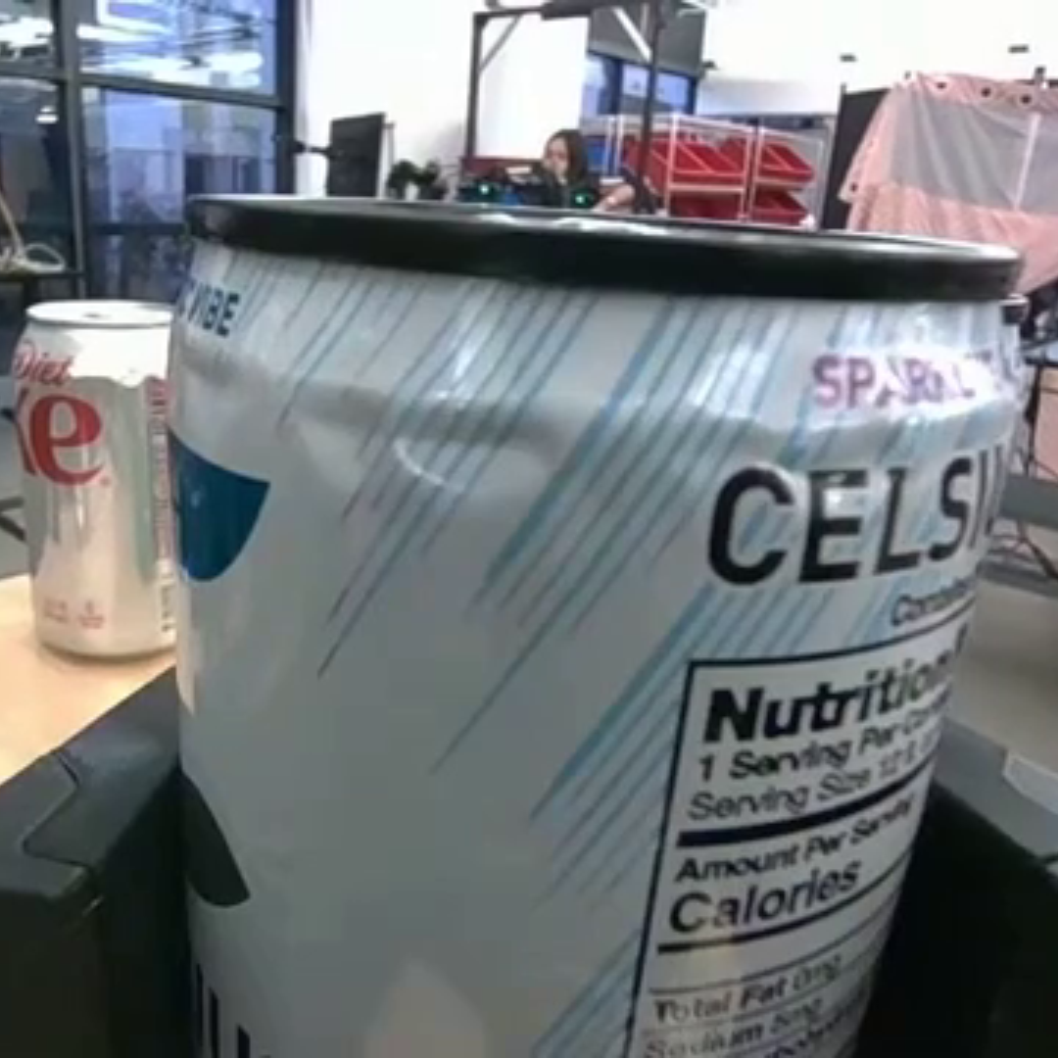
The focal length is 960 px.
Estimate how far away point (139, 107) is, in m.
4.50
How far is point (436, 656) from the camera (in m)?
0.05
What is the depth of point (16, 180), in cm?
416.4
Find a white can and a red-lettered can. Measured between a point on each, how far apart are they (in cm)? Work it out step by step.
White can: pixel (595, 454), depth ≈ 4.5 cm
Red-lettered can: pixel (92, 351), depth ≈ 30.7 cm
Offset across the image ≈ 12.7 cm
Depth offset = 30.7 − 4.5 = 26.2 cm
Total distance = √(offset across the image² + depth offset²) = √(12.7² + 26.2²) = 29.1 cm
